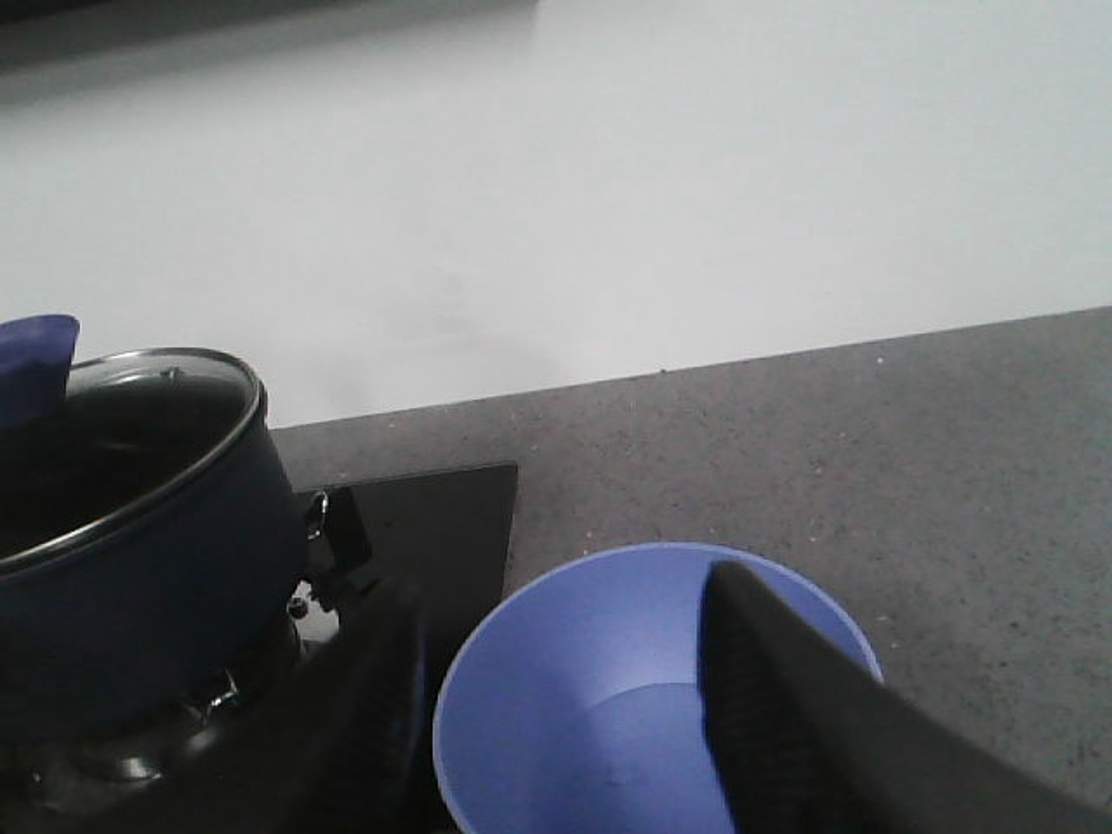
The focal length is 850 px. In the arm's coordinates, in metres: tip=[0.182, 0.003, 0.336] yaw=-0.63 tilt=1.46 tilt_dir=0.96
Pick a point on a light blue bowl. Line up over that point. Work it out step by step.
Light blue bowl: pixel (569, 708)
Where the gripper would land: below the image
Error right in the image ≈ -0.035 m
Error up in the image ≈ 0.170 m
Image right, in the arm's axes = (cos(yaw), sin(yaw)) = (cos(-0.63), sin(-0.63)) = (0.808, -0.589)
Image up, in the arm's axes = (-sin(yaw), cos(yaw)) = (0.589, 0.808)
Move = error right × image right + error up × image up = -0.035 × (0.808, -0.589) + 0.170 × (0.589, 0.808) = (0.072, 0.158) m
Target = tip + move = (0.182, 0.003) + (0.072, 0.158) = (0.254, 0.161) m
Distance to move = √(0.072² + 0.158²) = 0.174 m
Lined up before moving (within 0.02 m)? 0.174 ≥ 0.02, so no
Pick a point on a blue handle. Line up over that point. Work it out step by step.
Blue handle: pixel (37, 346)
Where the gripper would land: below the image
Error right in the image ≈ -0.217 m
Error up in the image ≈ 0.231 m
Image right, in the arm's axes = (cos(yaw), sin(yaw)) = (cos(-0.63), sin(-0.63)) = (0.808, -0.589)
Image up, in the arm's axes = (-sin(yaw), cos(yaw)) = (0.589, 0.808)
Move = error right × image right + error up × image up = -0.217 × (0.808, -0.589) + 0.231 × (0.589, 0.808) = (-0.039, 0.314) m
Target = tip + move = (0.182, 0.003) + (-0.039, 0.314) = (0.143, 0.317) m
Distance to move = √((-0.039)² + 0.314²) = 0.316 m
Lined up before moving (within 0.02 m)? 0.316 ≥ 0.02, so no
